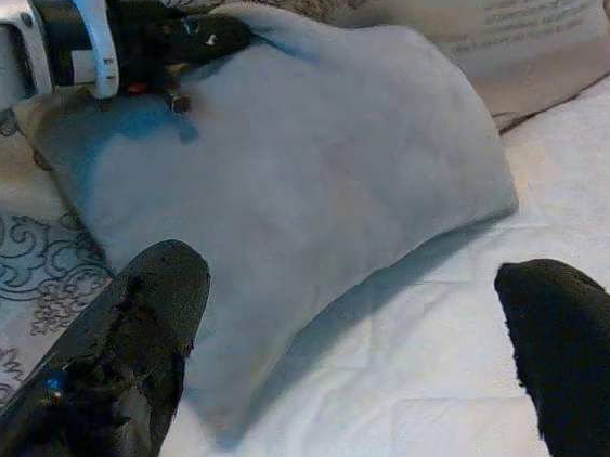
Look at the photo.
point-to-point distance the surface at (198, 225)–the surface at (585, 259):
0.341 m
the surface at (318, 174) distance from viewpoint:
0.303 m
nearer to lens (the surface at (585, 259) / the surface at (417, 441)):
The surface at (417, 441)
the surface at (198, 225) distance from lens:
0.275 m
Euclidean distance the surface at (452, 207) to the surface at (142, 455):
0.330 m
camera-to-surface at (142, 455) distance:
0.068 m
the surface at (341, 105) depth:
0.326 m
